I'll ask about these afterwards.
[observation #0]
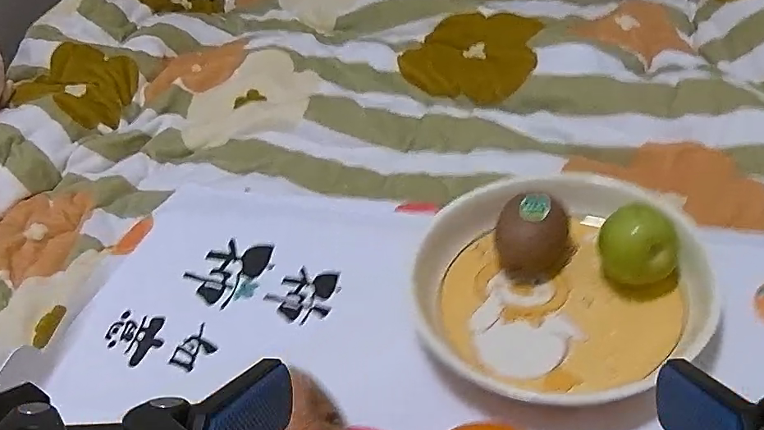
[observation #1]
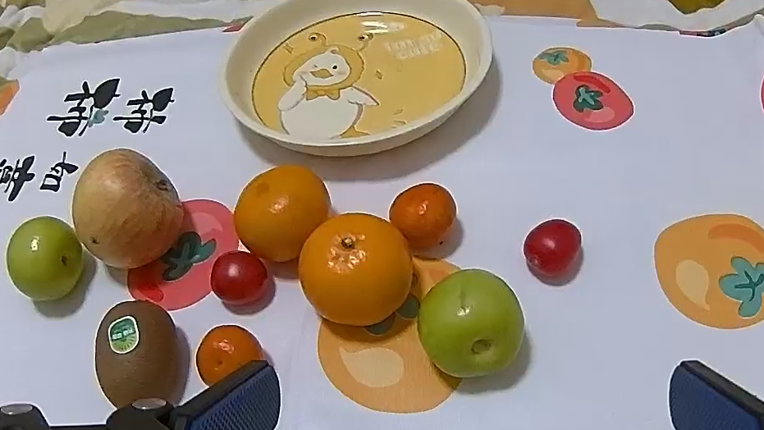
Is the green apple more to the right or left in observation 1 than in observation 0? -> Left
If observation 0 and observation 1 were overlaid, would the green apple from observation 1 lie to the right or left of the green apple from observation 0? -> Left
